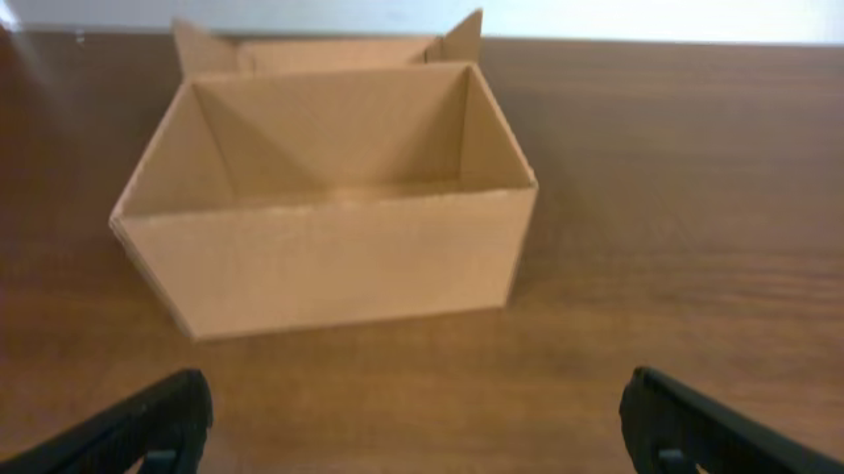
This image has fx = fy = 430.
the box near [323, 208] left-right relation to gripper: left
tool tip to the box near [323, 208] along axis: 11.1 cm
